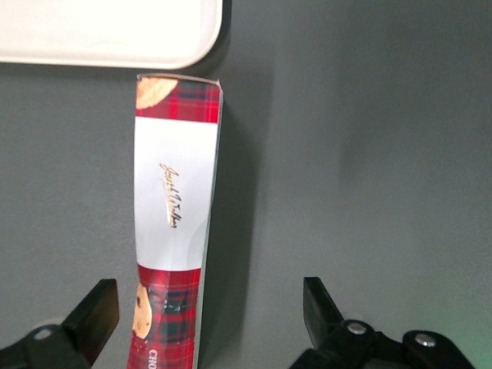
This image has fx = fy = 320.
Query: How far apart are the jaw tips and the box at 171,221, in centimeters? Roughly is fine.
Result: 4 cm.
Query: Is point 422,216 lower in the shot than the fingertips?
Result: No.
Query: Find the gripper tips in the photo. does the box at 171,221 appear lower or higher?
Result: Higher.
